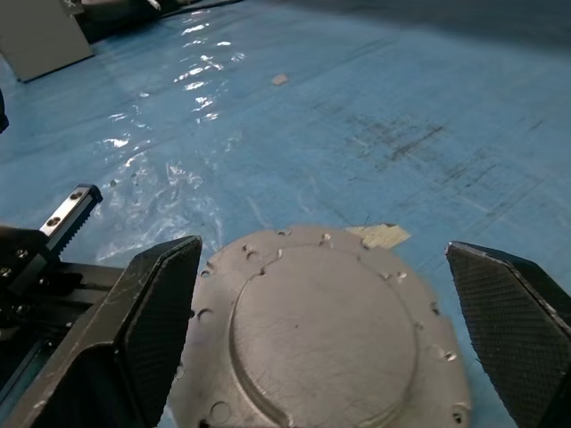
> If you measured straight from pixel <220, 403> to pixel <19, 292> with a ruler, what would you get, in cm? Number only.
11.6
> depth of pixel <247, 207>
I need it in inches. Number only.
9.3
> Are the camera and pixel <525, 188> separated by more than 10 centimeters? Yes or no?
Yes.
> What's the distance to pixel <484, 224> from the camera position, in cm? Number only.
19.3
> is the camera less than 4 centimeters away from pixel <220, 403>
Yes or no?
No.
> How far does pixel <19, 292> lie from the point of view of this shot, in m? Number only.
0.149
